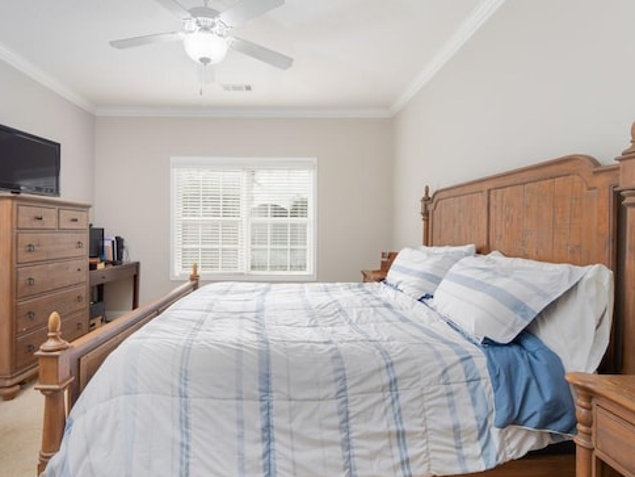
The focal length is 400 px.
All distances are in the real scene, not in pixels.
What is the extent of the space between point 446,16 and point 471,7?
16 centimetres

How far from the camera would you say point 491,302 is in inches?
65.8

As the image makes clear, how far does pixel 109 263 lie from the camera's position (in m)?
4.19

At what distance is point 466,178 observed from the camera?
293 centimetres

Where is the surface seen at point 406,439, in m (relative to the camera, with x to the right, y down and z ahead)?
(0.30, 0.68, 1.42)

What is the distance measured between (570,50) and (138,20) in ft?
8.27

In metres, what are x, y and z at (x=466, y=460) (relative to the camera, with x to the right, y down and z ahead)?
(0.50, 0.76, 1.44)

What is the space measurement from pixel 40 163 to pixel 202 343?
9.21 feet

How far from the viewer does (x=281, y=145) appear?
4680 mm

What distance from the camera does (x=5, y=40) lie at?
283 centimetres

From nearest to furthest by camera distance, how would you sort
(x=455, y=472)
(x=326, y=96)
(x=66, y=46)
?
(x=455, y=472), (x=66, y=46), (x=326, y=96)

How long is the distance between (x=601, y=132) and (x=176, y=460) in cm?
207

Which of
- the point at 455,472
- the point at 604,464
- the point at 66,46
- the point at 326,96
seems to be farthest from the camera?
the point at 326,96

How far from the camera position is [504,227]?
2322mm

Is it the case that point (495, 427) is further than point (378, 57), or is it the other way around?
point (378, 57)

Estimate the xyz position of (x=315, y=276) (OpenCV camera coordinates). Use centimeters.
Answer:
(-4, 45, 481)

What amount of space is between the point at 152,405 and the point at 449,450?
3.34 feet

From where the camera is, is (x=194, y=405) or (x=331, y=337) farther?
(x=331, y=337)

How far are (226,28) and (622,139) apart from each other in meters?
1.99

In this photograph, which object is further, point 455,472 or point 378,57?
point 378,57

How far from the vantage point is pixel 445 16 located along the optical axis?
8.79ft

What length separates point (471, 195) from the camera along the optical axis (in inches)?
107

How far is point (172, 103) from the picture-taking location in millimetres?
4336
